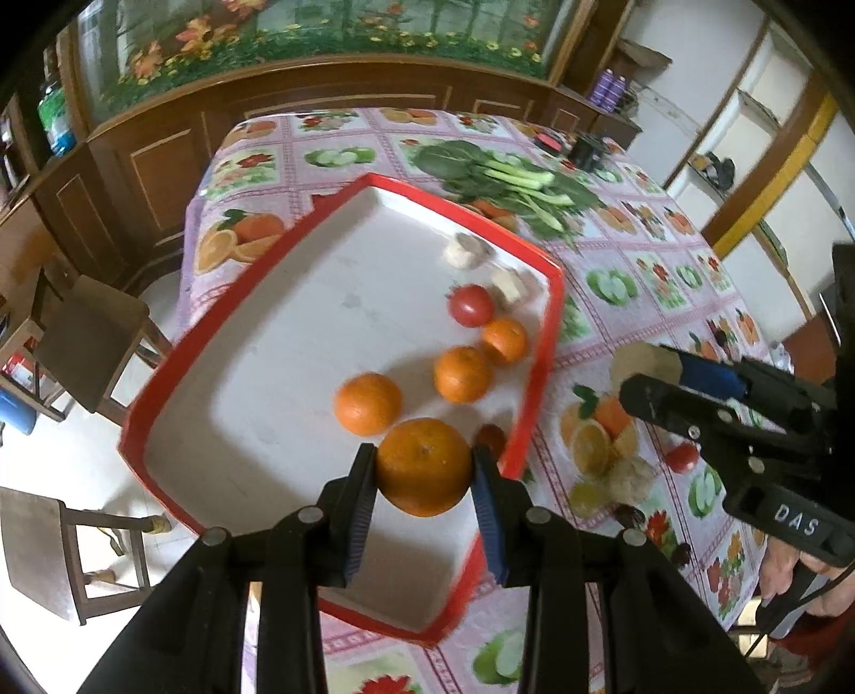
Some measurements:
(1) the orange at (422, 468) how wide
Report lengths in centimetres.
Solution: 3.2 cm or so.
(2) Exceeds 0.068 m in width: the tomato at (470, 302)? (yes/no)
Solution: No
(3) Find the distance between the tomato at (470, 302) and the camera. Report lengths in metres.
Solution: 0.215 m.
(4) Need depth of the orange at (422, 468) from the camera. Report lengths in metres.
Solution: Its depth is about 0.102 m.
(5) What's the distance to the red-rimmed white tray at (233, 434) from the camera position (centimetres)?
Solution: 16.4 cm.
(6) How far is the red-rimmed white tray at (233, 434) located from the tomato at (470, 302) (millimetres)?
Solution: About 171 mm.
